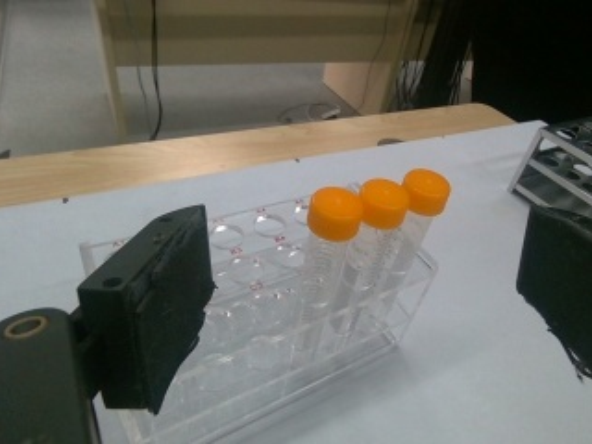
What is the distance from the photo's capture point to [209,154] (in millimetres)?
427

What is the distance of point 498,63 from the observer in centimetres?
130.0

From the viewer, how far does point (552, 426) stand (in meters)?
0.217

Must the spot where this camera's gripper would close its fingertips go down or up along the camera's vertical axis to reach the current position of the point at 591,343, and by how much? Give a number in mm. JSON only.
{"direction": "down", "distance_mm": 22}

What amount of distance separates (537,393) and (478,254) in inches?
4.70

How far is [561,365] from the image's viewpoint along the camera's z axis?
0.248 metres

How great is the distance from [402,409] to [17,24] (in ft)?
10.257

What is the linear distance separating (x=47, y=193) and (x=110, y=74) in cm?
123.0

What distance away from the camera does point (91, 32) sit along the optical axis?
2.564m

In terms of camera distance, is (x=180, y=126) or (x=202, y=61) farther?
(x=180, y=126)

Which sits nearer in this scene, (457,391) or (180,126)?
(457,391)

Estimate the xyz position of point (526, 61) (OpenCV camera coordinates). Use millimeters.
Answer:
(717, -498, 1196)

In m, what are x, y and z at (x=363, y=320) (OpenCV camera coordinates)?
(0.035, 0.051, 0.207)

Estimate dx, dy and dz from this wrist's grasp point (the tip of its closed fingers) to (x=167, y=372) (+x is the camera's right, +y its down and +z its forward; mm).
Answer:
(-42, 26, -33)

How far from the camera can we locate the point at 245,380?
197 mm

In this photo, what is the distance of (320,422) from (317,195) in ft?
0.418

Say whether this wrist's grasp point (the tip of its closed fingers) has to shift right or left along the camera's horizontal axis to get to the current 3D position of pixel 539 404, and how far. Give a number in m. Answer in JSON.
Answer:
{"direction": "right", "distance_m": 0.126}

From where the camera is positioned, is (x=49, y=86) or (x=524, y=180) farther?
(x=49, y=86)

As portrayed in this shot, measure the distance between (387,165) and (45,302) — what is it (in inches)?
12.31

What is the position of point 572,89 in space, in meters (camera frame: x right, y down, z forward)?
(0.782, -0.374, 1.076)

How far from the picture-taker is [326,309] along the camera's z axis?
0.597 feet

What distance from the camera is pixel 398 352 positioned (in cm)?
24.5

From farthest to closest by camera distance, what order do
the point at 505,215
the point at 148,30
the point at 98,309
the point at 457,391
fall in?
the point at 148,30 > the point at 505,215 > the point at 457,391 > the point at 98,309

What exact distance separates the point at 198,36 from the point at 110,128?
0.597 meters

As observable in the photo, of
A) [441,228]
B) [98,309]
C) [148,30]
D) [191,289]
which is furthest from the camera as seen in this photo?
[148,30]

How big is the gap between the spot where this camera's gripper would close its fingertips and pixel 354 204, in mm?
42

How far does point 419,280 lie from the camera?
0.653 feet
